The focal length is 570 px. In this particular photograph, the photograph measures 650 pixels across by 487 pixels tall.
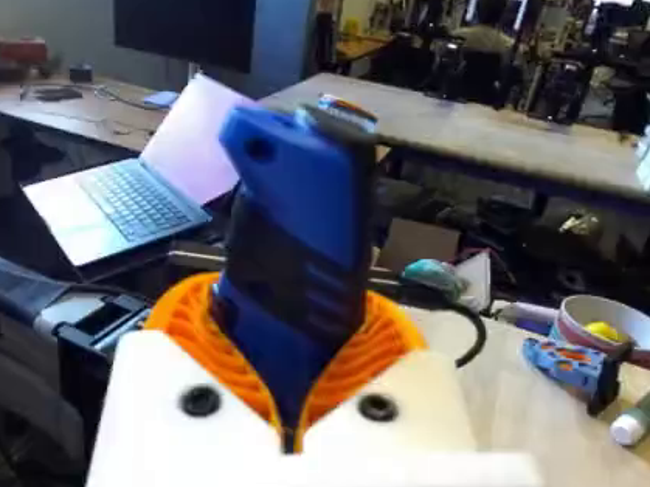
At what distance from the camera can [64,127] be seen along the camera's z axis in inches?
60.18

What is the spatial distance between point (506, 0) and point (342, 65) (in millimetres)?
1481

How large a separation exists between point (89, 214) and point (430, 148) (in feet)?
4.540

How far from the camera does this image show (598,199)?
1.965m

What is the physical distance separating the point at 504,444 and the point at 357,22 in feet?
14.742

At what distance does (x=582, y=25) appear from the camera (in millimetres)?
4713

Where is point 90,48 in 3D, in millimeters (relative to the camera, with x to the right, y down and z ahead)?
(-986, -822, 2312)

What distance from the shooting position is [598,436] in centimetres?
68.9

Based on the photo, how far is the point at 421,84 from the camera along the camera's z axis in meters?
4.046

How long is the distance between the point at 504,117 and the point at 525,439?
7.093 feet

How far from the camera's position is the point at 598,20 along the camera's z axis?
476.6 cm

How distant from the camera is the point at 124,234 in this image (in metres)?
0.850

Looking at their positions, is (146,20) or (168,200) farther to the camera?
(146,20)

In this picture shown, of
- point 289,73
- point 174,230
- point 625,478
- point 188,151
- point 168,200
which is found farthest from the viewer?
point 289,73

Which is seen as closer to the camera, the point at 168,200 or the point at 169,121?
the point at 168,200

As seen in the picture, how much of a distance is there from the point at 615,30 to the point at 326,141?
18.864ft

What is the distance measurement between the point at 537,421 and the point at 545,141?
1863mm

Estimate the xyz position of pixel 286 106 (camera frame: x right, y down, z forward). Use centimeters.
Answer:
(-14.5, -50.4, 207.5)

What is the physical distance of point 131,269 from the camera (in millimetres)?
792

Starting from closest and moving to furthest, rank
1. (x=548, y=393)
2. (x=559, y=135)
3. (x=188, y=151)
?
(x=548, y=393) < (x=188, y=151) < (x=559, y=135)

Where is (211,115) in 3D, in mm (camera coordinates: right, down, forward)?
(-205, -232, 1012)

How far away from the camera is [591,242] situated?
236.9 cm

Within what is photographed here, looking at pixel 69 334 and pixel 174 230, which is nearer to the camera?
pixel 69 334
